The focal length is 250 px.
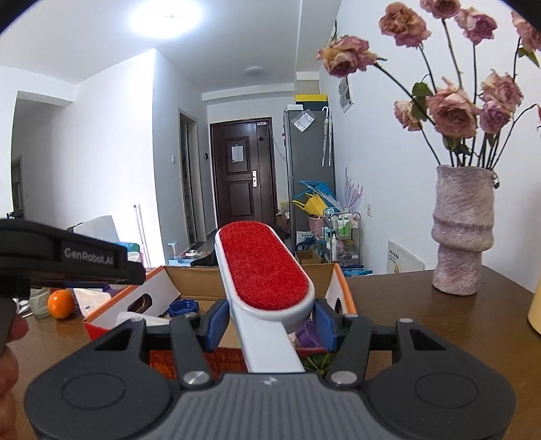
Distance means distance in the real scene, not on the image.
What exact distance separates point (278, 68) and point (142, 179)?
8.485 feet

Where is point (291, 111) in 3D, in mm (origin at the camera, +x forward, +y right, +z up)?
(2650, 235, 1553)

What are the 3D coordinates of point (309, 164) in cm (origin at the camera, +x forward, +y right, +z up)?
(281.9, 43.9, 93.1)

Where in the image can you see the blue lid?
[183, 307]

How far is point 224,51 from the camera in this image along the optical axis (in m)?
2.489

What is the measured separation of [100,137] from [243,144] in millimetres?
2656

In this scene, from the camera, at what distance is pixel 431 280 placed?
0.462 metres

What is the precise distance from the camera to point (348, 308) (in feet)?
0.889

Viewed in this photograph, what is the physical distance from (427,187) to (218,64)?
334.0 cm

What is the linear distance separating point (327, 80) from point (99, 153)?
2880 millimetres

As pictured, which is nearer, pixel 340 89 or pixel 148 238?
pixel 340 89

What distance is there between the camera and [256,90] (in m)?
3.876

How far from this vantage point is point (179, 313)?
379 mm

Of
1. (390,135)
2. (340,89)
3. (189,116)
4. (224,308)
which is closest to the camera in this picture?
(224,308)

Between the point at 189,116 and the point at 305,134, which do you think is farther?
the point at 189,116

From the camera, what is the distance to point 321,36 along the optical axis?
6.623ft

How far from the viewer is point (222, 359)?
21.9 centimetres

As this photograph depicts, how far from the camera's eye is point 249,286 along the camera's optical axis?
126 mm
